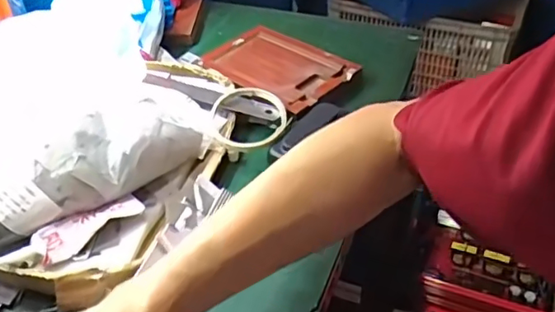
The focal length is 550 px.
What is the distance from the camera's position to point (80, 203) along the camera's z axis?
1.545 feet

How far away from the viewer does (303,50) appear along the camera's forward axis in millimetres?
686

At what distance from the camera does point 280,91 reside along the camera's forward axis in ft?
2.099

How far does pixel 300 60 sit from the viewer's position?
0.685 meters

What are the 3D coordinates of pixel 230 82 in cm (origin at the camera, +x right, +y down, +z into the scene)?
(-5.4, -8.4, 62.6)

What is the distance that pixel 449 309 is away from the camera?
80.2 centimetres

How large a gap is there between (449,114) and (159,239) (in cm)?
25.8

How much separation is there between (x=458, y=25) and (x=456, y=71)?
20.8cm

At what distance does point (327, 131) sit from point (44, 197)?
0.796ft

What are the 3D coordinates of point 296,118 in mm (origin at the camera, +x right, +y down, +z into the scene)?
(20, -40, 590)

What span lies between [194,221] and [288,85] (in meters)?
0.227

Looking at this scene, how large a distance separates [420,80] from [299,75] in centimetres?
122.4

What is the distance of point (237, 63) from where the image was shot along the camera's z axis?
67.7 centimetres

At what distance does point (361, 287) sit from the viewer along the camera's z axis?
116.8 centimetres

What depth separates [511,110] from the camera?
0.297 metres

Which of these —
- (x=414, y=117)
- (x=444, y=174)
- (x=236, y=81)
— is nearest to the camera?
(x=444, y=174)

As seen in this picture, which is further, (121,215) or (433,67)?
(433,67)

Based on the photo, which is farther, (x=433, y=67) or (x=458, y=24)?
(x=433, y=67)

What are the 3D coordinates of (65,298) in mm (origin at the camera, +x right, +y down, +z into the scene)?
(-163, 109, 426)

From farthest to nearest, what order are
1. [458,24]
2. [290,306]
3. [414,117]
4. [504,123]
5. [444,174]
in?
1. [458,24]
2. [290,306]
3. [414,117]
4. [444,174]
5. [504,123]

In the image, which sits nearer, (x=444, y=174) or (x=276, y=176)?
(x=444, y=174)

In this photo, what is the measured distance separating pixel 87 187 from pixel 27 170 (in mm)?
51

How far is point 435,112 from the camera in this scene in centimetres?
35.3
